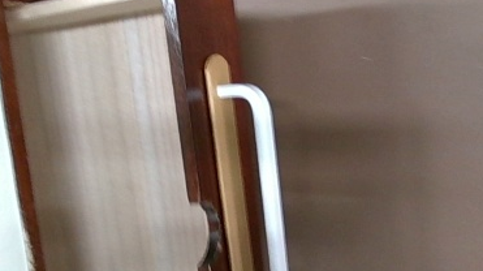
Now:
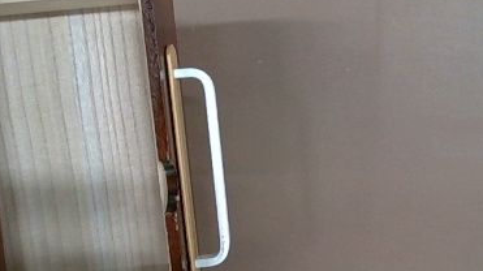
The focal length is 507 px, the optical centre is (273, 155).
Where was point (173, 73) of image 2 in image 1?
[216, 92]
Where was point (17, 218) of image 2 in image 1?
[77, 242]
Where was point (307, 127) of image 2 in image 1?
[425, 145]
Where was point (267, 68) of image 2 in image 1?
[373, 68]
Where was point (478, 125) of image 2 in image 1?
out of view
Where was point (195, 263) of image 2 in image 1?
out of view
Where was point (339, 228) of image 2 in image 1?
out of view
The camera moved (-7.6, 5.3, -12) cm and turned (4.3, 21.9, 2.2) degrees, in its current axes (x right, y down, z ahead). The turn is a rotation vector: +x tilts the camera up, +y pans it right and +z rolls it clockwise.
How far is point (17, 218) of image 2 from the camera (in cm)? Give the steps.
In image 1: (77, 242)
Lens distortion: small
Without the rotation = (77, 242) rotated by (-4.3, -21.9, -2.2) degrees = (-202, 327)
Parallax in x = -202 - 17 = -219 px
Pixels from centre = -202 - 273 = -475 px
Depth = (focal length · move right - pixels from centre · move ahead) / parallax = (507 · (-7.6) - (-475) · (-12)) / (-219) = (-3853.2 - 5700) / (-219) = -9553.2 / (-219) = 43.6 cm
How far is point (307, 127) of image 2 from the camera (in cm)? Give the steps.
In image 1: (425, 145)
Lens distortion: small
Without the rotation = (425, 145) rotated by (-4.3, -21.9, -2.2) degrees = (227, 181)
Parallax in x = 227 - 307 = -80 px
Pixels from centre = 227 - 273 = -46 px
Depth = (focal length · move right - pixels from centre · move ahead) / parallax = (507 · (-7.6) - (-46) · (-12)) / (-80) = (-3853.2 - 552) / (-80) = -4405.2 / (-80) = 55.1 cm
